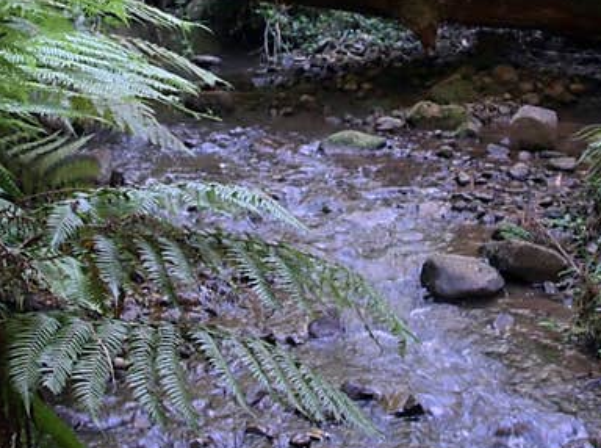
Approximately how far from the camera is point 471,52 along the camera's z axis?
21.6 ft

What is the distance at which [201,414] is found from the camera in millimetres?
2926

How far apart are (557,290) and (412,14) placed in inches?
106

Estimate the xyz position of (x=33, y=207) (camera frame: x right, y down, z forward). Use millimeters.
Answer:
(-544, -36, 2055)

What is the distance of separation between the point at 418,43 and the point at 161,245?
5464 millimetres

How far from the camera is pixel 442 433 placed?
2.86 meters

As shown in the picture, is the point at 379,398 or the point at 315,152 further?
the point at 315,152

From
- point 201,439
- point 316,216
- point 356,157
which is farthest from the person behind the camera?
point 356,157

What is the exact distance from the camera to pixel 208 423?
2903 mm

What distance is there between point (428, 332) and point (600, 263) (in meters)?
0.73

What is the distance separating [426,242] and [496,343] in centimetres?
87

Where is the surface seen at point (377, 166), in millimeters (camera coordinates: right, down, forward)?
(396, -293, 5055)

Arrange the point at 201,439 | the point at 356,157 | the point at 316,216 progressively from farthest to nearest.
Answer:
the point at 356,157
the point at 316,216
the point at 201,439

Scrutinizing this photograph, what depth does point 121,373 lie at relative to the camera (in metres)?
3.14

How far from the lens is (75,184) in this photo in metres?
3.58

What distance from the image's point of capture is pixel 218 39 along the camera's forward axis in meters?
7.39

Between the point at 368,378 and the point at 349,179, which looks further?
the point at 349,179

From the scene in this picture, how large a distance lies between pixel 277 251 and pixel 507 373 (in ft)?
5.37

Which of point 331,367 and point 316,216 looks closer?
point 331,367

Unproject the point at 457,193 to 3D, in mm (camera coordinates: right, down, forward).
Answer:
(737, -144, 4633)

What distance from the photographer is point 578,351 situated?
3.26m

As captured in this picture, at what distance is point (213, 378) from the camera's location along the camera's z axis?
3.10 metres

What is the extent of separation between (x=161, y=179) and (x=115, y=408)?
1837 mm
